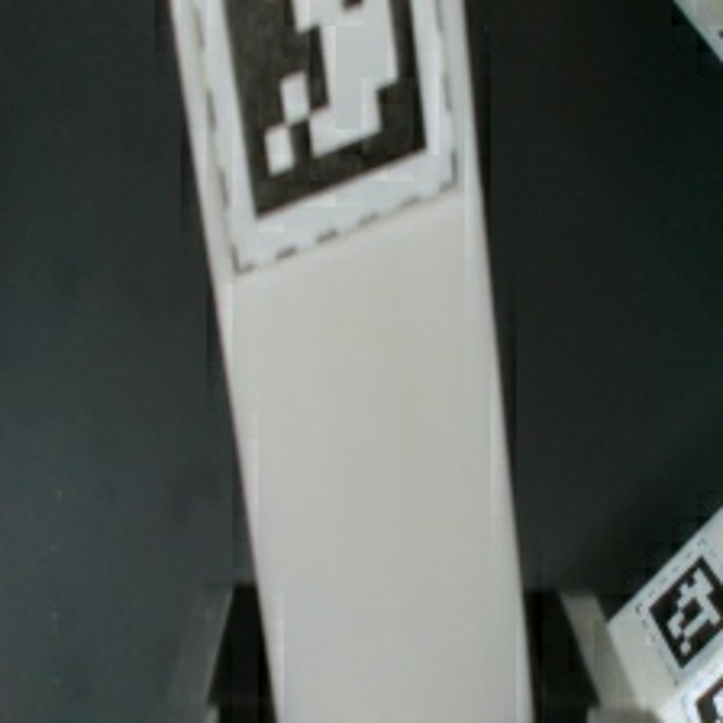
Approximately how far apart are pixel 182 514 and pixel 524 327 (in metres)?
0.12

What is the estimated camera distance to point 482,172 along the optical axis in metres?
0.16

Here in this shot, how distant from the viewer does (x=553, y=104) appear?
157mm

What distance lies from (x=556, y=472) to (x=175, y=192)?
13.7 centimetres

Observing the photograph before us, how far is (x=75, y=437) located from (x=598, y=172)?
0.586ft

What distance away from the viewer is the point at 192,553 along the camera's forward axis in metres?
0.18

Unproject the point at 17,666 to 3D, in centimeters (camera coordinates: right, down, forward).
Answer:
(-12.8, 6.4, 18.7)

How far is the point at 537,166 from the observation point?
160 mm

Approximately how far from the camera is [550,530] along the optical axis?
17.9cm

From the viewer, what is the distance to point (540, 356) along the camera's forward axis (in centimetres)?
17.0

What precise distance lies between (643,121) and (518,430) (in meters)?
0.07

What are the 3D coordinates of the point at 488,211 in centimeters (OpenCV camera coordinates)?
(3.9, -2.6, 16.2)

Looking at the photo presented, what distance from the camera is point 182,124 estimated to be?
0.16 metres

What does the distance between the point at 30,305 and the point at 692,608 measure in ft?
0.73

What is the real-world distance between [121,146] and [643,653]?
194mm

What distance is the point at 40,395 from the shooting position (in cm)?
17.2

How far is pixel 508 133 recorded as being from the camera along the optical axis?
0.16 m

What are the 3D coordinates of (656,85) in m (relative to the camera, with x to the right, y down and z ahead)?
(0.089, -0.046, 0.156)
